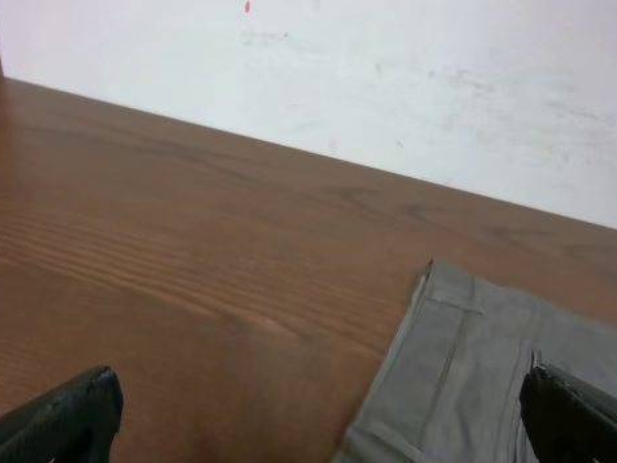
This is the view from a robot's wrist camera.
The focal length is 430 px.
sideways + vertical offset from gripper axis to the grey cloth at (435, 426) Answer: right: 2.9 in / down: 6.3 in
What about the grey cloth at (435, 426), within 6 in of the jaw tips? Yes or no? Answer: no
